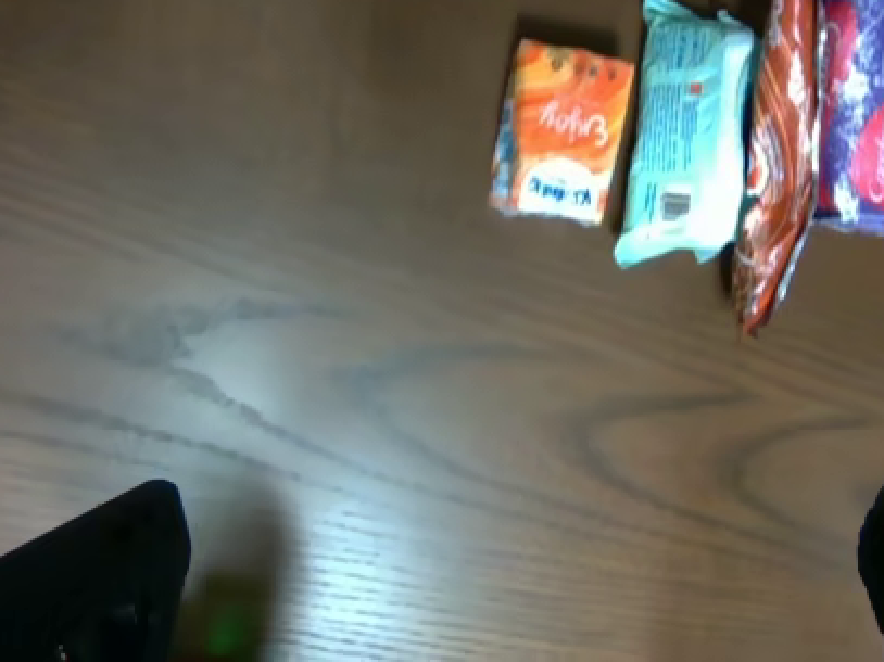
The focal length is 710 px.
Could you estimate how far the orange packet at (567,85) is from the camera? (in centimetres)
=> Around 30.8 cm.
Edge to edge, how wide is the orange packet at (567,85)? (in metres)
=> Around 0.053 m.
